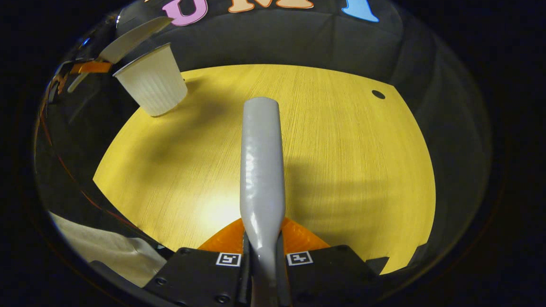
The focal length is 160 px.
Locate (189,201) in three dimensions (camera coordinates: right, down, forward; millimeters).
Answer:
(-122, 82, 189)

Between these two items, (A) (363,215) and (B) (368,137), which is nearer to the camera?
(A) (363,215)

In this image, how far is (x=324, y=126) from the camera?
25.2cm

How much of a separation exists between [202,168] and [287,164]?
130 millimetres

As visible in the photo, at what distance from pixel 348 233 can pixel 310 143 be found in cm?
16.2

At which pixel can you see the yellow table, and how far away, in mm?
(347, 144), 232 mm

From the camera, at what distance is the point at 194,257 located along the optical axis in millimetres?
61

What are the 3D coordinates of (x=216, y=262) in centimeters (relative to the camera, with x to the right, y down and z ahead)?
(-3.0, 7.0, 6.0)

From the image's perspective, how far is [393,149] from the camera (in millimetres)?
223

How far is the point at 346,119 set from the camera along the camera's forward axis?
0.261 meters

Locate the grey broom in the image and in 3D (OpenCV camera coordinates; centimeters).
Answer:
[262,167], at (-0.8, 1.2, 11.6)

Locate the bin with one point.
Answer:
[152,85]

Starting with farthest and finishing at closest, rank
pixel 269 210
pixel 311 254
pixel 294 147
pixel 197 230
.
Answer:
pixel 294 147, pixel 197 230, pixel 269 210, pixel 311 254

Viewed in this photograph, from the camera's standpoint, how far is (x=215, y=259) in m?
0.063

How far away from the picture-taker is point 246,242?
0.093 m

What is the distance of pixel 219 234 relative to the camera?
9.9cm

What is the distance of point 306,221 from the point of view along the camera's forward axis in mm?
172

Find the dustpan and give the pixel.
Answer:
(134, 39)

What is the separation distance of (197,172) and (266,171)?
5.93 inches

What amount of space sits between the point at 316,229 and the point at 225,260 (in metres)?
0.135

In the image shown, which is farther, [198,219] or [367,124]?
[367,124]
